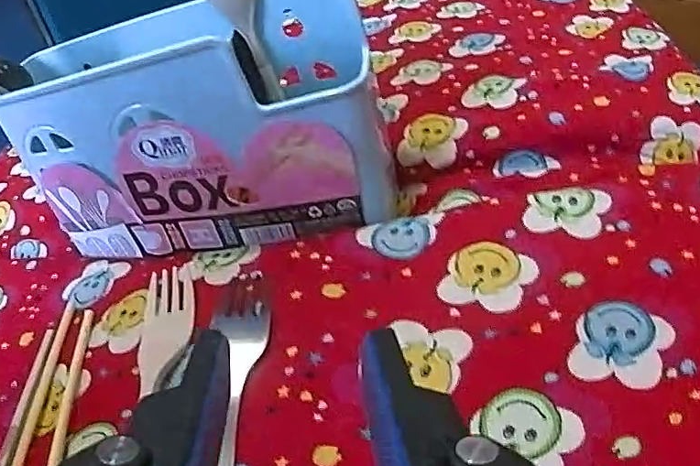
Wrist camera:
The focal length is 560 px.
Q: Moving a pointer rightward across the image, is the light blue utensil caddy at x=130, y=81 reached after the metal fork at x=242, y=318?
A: No
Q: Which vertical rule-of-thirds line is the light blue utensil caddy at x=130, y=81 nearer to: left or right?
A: Left
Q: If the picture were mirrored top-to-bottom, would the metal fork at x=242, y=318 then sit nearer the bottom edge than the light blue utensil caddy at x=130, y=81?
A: No
